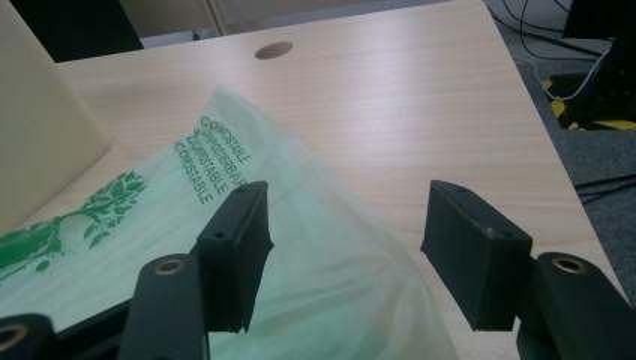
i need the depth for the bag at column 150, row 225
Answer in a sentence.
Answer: The camera depth at the bag at column 150, row 225 is 21.9 centimetres.
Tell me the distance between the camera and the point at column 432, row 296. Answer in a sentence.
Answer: The range from the camera to the point at column 432, row 296 is 14.9 centimetres.
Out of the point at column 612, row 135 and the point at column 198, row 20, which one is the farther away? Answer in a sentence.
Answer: Between the point at column 612, row 135 and the point at column 198, row 20, the greater distance from the camera belongs to the point at column 198, row 20.
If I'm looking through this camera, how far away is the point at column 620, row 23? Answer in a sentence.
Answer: Measured from the camera, the point at column 620, row 23 is 107.3 centimetres away.
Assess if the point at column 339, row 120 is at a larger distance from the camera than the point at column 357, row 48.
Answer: No.
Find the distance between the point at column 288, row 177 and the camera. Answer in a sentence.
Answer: Along the camera's viewing axis, the point at column 288, row 177 is 22.9 centimetres out.
